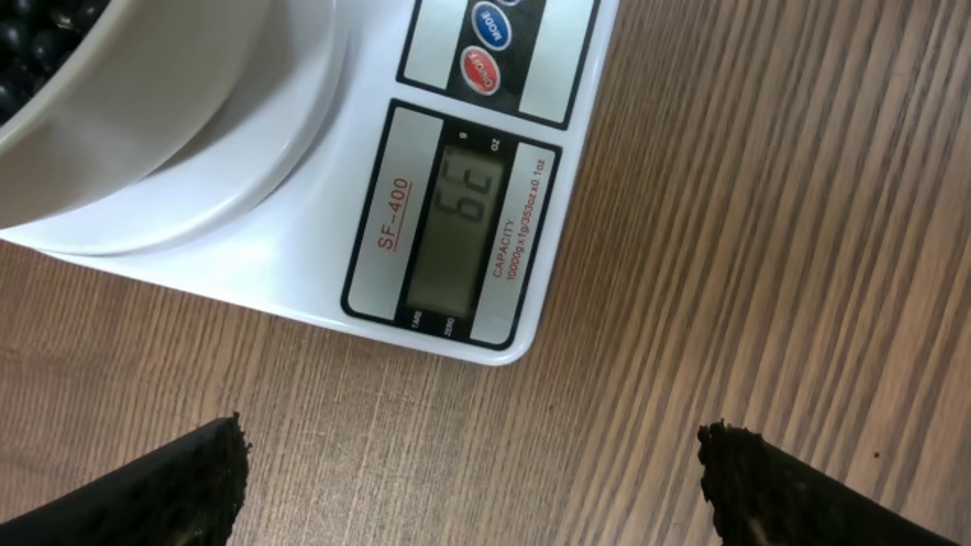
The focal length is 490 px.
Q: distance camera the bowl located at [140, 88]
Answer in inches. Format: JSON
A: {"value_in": 3.2}
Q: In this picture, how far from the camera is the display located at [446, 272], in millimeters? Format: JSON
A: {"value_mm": 155}
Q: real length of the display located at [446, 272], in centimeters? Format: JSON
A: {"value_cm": 5.1}
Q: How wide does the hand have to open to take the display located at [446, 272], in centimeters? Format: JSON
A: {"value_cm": 2.0}
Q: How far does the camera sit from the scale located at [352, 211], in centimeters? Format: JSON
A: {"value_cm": 15.0}
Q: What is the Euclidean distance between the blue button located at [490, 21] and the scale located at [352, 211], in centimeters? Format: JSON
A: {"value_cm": 7.2}
